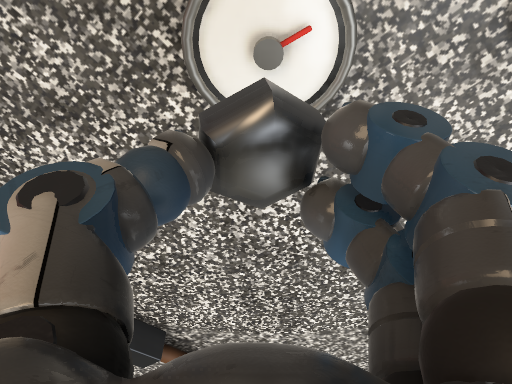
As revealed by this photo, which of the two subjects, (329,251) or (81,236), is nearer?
(81,236)

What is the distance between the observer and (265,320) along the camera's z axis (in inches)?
15.45

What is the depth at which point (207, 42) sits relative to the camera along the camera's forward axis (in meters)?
0.18

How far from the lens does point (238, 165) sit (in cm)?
11.0

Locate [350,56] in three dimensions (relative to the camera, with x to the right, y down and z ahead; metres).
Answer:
(0.051, -0.072, 0.180)

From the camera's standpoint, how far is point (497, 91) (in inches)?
8.20

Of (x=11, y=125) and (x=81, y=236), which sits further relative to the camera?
(x=11, y=125)

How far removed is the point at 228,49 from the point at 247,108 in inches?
3.70

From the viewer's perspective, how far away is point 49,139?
23.9 centimetres

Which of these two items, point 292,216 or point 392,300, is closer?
point 392,300

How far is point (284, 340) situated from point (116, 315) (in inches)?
15.73

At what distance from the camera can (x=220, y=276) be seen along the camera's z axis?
0.34 m

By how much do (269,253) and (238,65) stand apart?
0.594 ft

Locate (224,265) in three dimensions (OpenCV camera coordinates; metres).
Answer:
(-0.031, 0.071, 0.327)

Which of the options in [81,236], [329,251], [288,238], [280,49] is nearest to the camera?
[81,236]

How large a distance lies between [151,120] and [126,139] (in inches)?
1.01

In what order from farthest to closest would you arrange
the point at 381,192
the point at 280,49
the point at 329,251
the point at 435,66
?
1. the point at 435,66
2. the point at 280,49
3. the point at 329,251
4. the point at 381,192

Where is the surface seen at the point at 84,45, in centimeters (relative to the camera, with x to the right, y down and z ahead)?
(-10.0, -8.5, 19.6)

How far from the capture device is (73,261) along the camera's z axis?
63mm

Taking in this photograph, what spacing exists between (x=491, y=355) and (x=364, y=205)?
0.214 ft

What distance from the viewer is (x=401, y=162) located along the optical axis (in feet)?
0.27

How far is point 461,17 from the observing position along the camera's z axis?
0.18 meters

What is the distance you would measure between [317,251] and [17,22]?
0.27 meters
